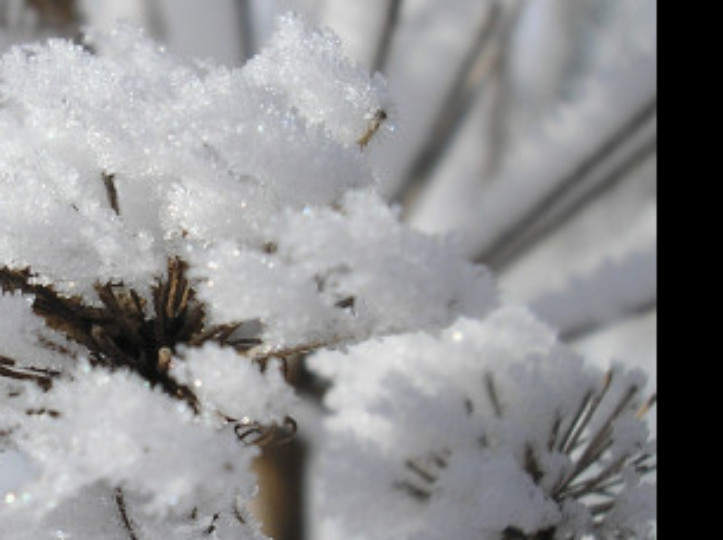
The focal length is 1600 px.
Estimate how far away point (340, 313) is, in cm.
14.5
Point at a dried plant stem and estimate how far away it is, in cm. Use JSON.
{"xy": [456, 105], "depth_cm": 24.5}
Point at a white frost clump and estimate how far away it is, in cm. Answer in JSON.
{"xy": [484, 517], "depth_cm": 15.2}
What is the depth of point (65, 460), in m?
0.139
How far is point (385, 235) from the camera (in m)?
0.141
